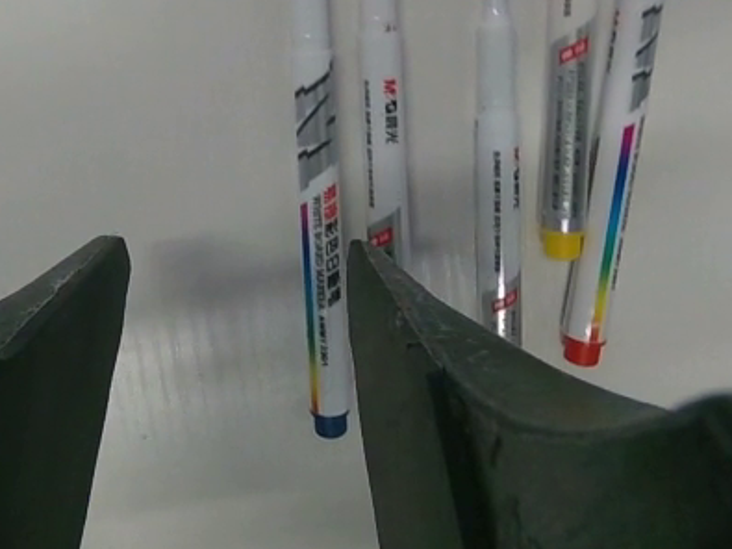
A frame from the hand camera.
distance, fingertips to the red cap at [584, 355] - 9.4 cm
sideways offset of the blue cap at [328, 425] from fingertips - right by 1.6 cm
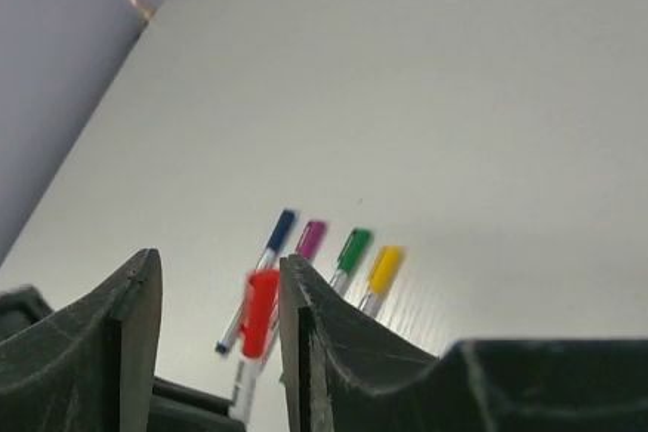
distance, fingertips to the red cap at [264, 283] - 11.1 cm
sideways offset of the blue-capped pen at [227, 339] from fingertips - left by 1.1 cm
